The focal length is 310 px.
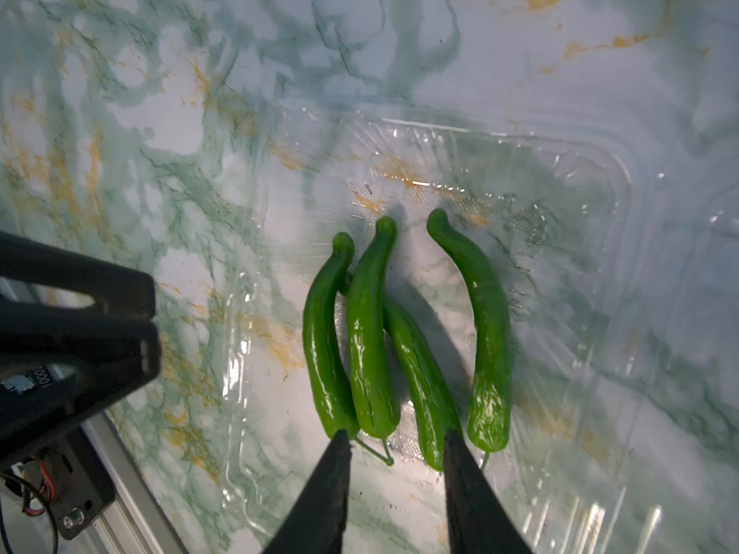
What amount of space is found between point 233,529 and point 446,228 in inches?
9.54

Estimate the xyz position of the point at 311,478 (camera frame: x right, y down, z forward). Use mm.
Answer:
(-14, 47, 79)

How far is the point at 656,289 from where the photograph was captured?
0.126m

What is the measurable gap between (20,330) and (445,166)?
0.149m

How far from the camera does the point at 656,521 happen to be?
13.4 centimetres

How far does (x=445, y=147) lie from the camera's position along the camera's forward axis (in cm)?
14.9

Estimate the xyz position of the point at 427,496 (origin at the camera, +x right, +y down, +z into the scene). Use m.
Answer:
(0.032, 0.111, 0.168)

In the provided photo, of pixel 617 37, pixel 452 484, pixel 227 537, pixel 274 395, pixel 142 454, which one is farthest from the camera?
pixel 142 454

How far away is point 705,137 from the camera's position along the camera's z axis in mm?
117

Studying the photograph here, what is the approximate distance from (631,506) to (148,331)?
201mm

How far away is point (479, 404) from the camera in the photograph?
0.447 ft

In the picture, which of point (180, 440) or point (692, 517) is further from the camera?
point (180, 440)

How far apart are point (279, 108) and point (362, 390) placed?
15.0 centimetres

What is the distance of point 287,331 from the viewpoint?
18.7cm

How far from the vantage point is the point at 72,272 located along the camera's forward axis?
9.4cm

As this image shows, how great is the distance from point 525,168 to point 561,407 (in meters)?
0.105

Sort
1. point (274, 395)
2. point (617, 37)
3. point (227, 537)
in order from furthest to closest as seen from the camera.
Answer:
point (227, 537), point (274, 395), point (617, 37)

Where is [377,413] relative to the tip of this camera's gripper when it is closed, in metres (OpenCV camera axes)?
(-0.001, 0.011, 0.052)

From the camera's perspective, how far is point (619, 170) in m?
0.127

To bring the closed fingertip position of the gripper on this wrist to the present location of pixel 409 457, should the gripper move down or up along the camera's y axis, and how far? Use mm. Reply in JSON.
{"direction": "down", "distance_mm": 42}

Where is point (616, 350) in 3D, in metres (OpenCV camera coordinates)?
(0.110, 0.030, 0.133)

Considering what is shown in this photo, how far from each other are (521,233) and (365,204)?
78mm

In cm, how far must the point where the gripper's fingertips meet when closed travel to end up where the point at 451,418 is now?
6.0

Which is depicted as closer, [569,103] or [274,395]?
[569,103]

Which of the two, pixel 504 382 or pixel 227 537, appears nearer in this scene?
pixel 504 382

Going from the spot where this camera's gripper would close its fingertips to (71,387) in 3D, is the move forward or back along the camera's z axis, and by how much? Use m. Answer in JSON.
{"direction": "back", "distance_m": 0.022}

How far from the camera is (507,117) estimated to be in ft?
0.457
